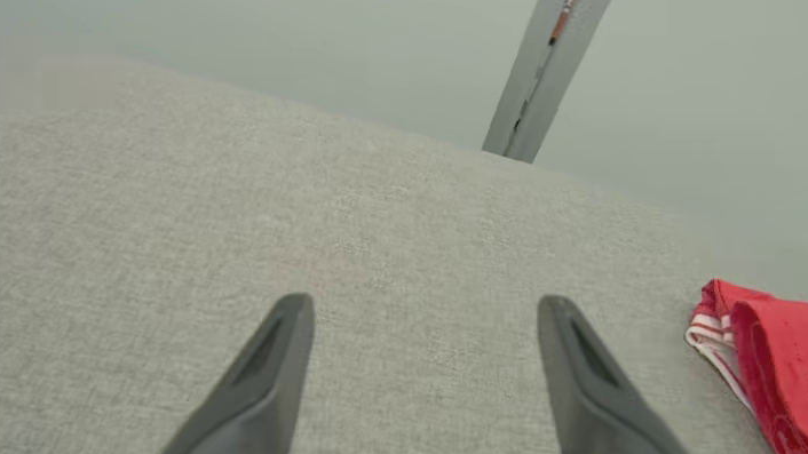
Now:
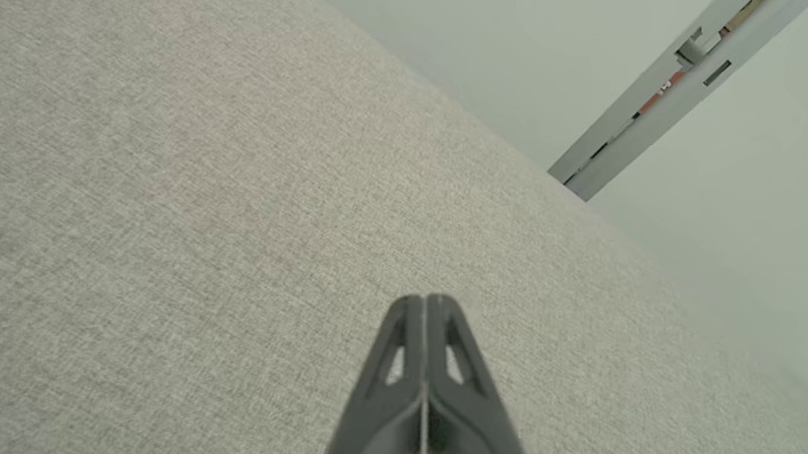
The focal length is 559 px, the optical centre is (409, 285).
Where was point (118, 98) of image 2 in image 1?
out of view
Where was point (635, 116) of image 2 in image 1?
[551, 41]
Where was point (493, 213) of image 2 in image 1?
[396, 207]
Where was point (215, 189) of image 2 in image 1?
[43, 311]
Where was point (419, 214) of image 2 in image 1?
[302, 243]
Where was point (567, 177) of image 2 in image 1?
[509, 132]
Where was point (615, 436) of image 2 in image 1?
hidden
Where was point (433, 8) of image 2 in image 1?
[308, 23]
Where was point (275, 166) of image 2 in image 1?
[114, 258]
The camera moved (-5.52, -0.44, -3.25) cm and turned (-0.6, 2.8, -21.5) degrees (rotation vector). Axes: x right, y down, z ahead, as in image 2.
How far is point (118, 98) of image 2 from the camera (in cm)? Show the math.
In image 1: out of view, so can't triangulate
Estimated depth ~ 21.8 cm
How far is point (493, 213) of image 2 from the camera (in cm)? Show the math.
In image 1: (396, 207)
Lens distortion: small
Corrected for the turn = (396, 207) rotated by (0.6, -2.8, 21.5) degrees = (400, 197)
Disparity in x = 400 - 493 = -93 px
Pixels from centre = 400 - 409 = -9 px
Depth = (focal length * move right - pixels from centre * move ahead) / disparity = (559 * (-5.52) - (-9) * (-3.25)) / (-93) = (-3085.68 - 29.25) / (-93) = -3114.93 / (-93) = 33.5 cm
